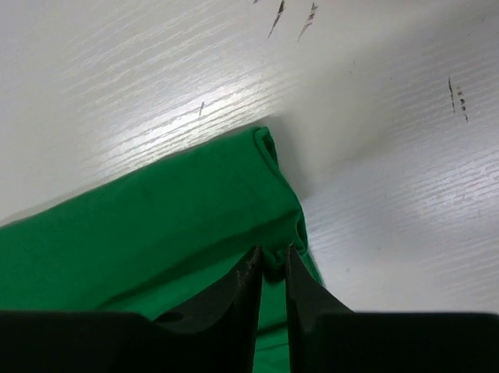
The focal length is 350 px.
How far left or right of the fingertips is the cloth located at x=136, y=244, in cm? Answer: 8.0 centimeters to the left, roughly.
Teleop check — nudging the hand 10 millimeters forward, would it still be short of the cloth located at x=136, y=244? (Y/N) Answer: Y
